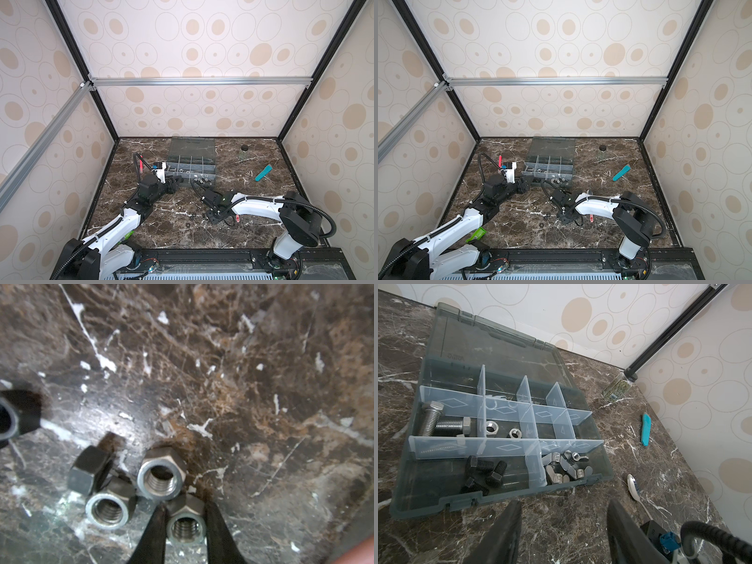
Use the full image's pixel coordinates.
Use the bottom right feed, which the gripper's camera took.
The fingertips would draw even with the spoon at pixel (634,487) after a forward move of 20.0 centimetres.
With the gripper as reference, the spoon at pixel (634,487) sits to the right.
